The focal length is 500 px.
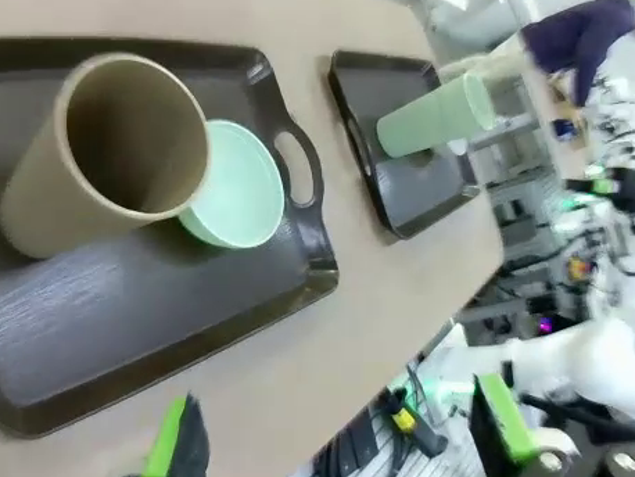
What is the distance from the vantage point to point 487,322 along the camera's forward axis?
3.201 m

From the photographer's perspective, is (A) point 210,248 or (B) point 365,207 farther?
(B) point 365,207

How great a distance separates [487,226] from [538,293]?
1525mm

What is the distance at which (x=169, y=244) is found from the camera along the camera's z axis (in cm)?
42.3

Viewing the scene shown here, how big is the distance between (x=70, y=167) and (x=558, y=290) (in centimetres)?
241.7

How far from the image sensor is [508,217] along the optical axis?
3.017 metres

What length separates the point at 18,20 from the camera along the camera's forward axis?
0.346m

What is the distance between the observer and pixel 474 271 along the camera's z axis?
925 mm

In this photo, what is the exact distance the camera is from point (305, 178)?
1.958ft

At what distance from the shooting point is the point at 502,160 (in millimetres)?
3730

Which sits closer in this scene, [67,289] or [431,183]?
[67,289]

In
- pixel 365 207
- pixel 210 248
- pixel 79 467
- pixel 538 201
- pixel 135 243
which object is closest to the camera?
pixel 79 467

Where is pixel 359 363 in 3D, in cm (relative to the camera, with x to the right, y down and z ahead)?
(5.1, 15.2, 59.3)

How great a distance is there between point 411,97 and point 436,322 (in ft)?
1.309

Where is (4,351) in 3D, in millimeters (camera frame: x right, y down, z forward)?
(-214, 80, 294)

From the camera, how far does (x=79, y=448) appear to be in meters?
0.320

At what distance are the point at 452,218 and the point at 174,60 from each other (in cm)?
59.9

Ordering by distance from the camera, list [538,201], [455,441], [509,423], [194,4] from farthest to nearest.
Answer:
[538,201]
[455,441]
[194,4]
[509,423]

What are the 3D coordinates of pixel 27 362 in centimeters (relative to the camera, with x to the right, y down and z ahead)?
(-20.3, 8.9, 30.5)

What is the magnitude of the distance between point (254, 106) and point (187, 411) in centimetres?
47.0

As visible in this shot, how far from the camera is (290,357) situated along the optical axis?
1.669 ft

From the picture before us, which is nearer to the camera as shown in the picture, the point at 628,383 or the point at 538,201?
the point at 628,383

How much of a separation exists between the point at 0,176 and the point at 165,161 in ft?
0.475
